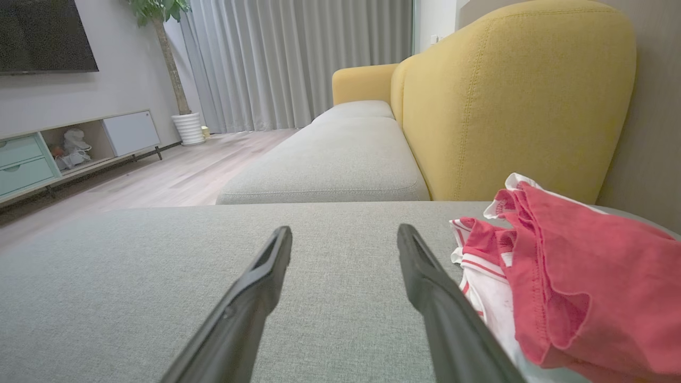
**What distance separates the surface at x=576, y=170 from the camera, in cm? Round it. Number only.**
48

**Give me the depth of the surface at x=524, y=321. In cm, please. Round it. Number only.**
16

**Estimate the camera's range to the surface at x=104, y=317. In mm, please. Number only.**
250

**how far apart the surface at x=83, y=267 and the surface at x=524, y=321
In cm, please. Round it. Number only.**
48

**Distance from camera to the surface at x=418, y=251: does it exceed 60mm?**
Yes

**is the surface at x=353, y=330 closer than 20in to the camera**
Yes

